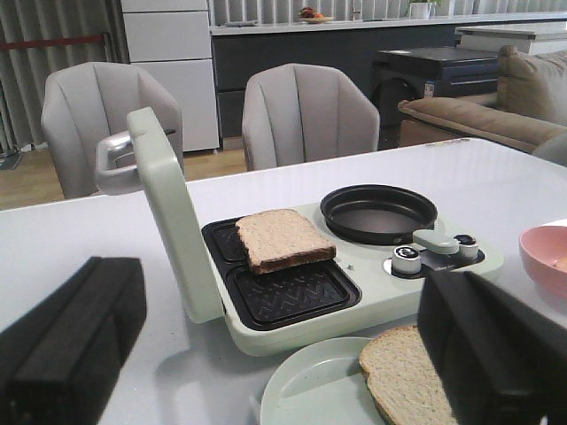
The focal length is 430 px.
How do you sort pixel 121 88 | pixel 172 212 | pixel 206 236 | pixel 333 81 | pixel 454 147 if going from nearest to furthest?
1. pixel 172 212
2. pixel 206 236
3. pixel 454 147
4. pixel 333 81
5. pixel 121 88

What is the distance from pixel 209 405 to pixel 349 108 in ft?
3.95

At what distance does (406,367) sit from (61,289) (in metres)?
0.40

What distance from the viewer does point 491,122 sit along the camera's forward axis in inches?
63.48

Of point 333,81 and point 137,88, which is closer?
point 333,81

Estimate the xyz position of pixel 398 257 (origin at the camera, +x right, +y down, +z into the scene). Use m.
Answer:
(0.131, 0.074, 0.499)

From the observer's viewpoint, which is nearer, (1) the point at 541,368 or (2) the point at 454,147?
(1) the point at 541,368

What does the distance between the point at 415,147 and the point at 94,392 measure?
1131 mm

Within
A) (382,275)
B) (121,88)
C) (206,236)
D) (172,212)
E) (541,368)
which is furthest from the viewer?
(121,88)

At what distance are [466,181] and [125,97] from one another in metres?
1.29

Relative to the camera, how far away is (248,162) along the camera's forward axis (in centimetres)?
138.5

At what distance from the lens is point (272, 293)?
0.48 meters

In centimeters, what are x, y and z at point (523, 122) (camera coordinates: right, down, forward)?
(82.8, -24.4, 152.0)

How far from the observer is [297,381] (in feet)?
1.42

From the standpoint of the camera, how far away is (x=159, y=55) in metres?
3.11

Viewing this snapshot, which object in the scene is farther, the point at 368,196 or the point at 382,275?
the point at 368,196

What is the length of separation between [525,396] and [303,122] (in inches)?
57.88

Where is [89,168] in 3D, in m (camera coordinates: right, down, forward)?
(-0.724, -0.090, 1.621)

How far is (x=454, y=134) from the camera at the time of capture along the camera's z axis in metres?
1.76

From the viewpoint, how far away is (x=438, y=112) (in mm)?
1824

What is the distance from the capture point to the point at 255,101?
1.41m

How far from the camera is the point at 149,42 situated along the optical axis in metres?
3.06

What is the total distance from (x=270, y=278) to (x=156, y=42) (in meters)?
2.95
